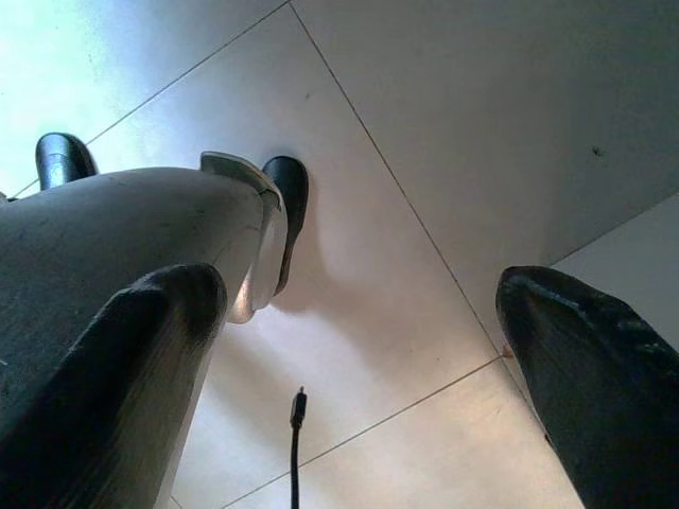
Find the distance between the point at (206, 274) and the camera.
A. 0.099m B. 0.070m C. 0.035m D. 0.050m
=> A
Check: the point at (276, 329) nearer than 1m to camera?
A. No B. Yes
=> B
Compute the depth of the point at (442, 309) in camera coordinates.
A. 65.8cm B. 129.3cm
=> A
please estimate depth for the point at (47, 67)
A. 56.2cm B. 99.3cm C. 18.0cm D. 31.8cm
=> A
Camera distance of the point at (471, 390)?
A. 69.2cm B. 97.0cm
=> A
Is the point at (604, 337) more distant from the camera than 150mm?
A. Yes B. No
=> B
